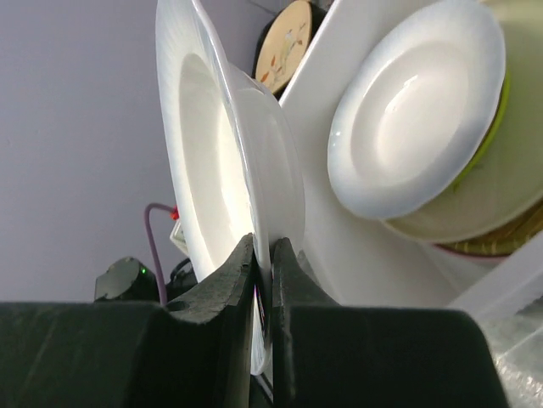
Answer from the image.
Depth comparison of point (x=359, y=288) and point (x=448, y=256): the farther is point (x=448, y=256).
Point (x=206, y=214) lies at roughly 25.9 cm from the camera.
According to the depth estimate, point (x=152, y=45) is 71.8 cm from the camera.
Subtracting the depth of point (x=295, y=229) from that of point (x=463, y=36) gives 7.9 cm.
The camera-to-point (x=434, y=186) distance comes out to 22.7 cm.
